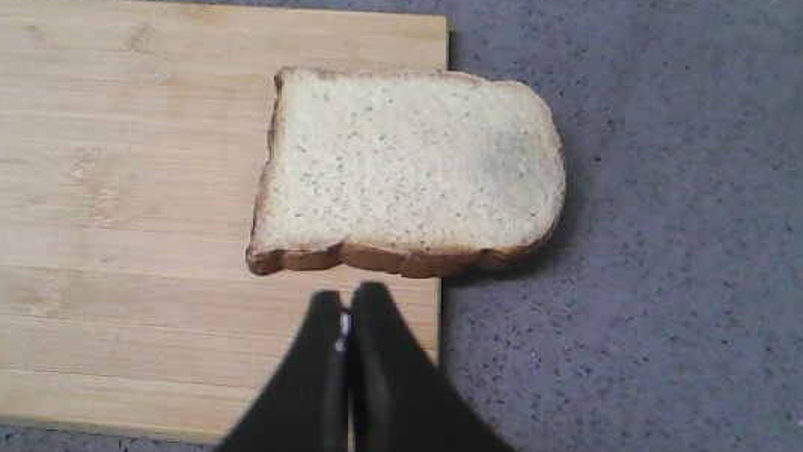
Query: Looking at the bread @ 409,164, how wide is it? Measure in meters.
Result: Just about 0.137 meters.
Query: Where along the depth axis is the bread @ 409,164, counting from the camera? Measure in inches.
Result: The depth is 13.5 inches.
